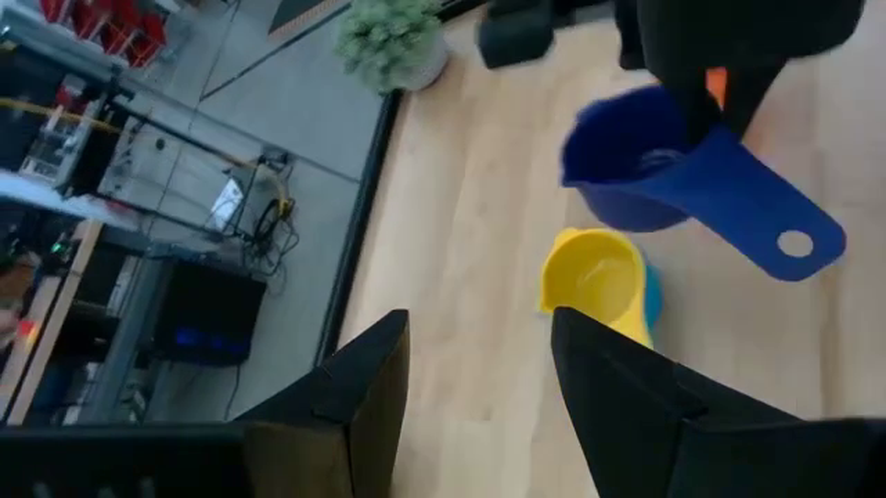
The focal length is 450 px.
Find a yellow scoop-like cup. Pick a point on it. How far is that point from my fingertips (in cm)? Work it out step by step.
Where the fingertips would meet: pixel (487, 331), depth: about 11.0 cm
Yellow scoop-like cup: pixel (598, 275), depth: about 36.2 cm
Forward = object depth - fingertip depth = 36.2 - 11.0 = 25.2 cm
Right of the fingertips: about 11.3 cm
Down from the fingertips: about -0.1 cm
Total distance = sqrt(forward^2 + right^2 + down^2) = sqrt(25.2^2 + 11.3^2 + (-0.1)^2) = 27.6 cm
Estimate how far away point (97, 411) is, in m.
2.272
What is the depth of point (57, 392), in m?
2.402
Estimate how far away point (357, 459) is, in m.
0.061
